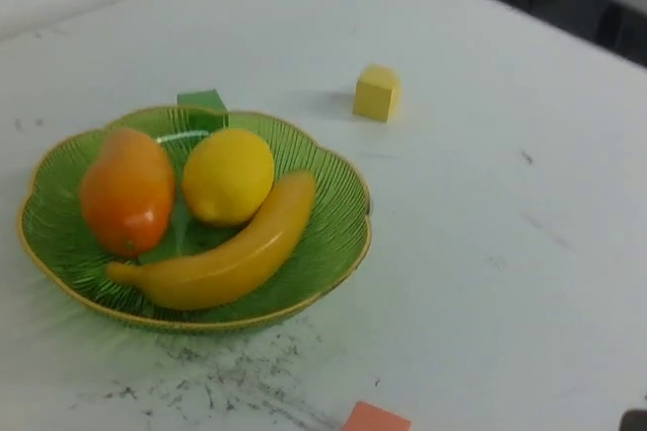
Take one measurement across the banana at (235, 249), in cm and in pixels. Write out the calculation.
True span ~ 13.6 cm
Edge pixels: (145, 295), (310, 212)
Apparent span = sqrt((310 - 145)**2 + (295 - 212)**2) = 185 px
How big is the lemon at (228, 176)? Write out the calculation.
True span ~ 7.6 cm
Edge pixels: (205, 223), (250, 132)
Apparent span = sqrt((250 - 205)**2 + (223 - 132)**2) = 102 px
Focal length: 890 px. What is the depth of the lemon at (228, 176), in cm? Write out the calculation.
Distance = focal length * true span / apparent span = 890 * 7.6 / 102 = 66.3 cm
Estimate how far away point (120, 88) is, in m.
0.824
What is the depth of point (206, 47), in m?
0.897
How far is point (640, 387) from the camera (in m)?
0.615
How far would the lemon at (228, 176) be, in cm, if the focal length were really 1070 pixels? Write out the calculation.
Distance = focal length * true span / apparent span = 1070 * 7.6 / 102 = 79.7 cm
